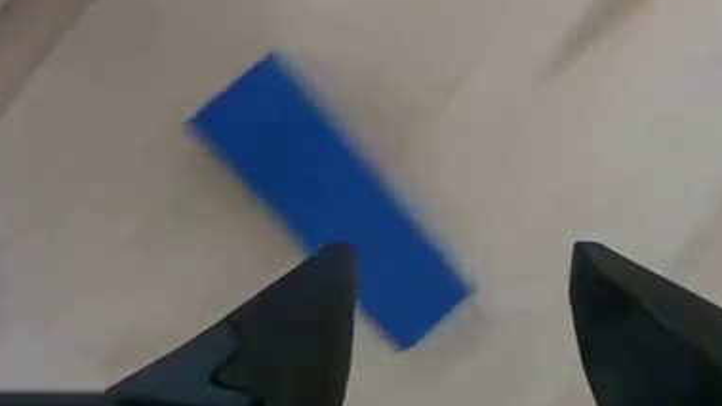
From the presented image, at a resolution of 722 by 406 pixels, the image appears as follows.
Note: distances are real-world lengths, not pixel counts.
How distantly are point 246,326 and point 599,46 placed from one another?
129 millimetres

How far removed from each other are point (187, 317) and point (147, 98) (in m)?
0.055

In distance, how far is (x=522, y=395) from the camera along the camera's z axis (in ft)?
0.613

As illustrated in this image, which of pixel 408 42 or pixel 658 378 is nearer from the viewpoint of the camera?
pixel 658 378

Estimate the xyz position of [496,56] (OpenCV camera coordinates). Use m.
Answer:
(0.035, -0.038, 0.156)

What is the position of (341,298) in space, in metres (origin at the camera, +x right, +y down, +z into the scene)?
(-0.003, 0.014, 0.090)

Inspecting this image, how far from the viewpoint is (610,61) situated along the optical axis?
163 mm

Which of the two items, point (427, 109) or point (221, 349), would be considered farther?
point (427, 109)

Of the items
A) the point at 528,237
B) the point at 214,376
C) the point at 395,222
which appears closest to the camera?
the point at 214,376

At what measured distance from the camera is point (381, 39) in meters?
0.149

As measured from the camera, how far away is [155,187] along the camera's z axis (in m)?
0.149

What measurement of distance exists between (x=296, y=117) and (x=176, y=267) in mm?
49

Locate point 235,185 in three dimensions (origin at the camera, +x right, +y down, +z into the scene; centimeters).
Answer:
(-3.0, -0.4, 15.2)

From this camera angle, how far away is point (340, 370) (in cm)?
9.3

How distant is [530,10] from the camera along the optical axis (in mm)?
154

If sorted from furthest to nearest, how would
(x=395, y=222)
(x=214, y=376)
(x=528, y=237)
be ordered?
(x=528, y=237)
(x=395, y=222)
(x=214, y=376)

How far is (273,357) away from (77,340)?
10.6cm

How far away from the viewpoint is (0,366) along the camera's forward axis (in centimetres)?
15.3

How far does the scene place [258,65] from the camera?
0.433 feet

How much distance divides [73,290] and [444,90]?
3.99 inches

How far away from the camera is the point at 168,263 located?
15.4cm

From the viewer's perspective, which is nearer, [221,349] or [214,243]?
[221,349]
